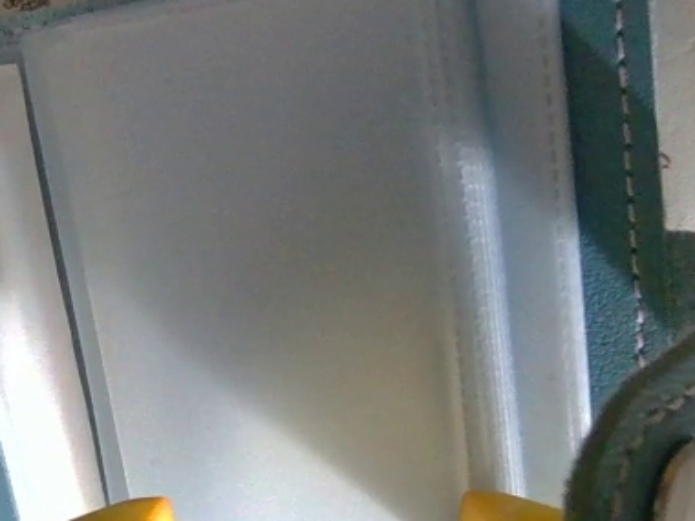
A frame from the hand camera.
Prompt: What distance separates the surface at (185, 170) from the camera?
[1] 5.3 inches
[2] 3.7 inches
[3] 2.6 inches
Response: 2

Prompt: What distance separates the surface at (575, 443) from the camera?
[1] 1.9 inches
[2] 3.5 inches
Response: 2

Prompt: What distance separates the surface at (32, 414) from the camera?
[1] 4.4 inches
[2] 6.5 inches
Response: 1

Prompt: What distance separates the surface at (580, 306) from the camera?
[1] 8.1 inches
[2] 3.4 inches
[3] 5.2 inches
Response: 2

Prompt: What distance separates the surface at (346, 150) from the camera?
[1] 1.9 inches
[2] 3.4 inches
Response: 2

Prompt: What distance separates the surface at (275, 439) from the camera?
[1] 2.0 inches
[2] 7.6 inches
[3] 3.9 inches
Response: 3

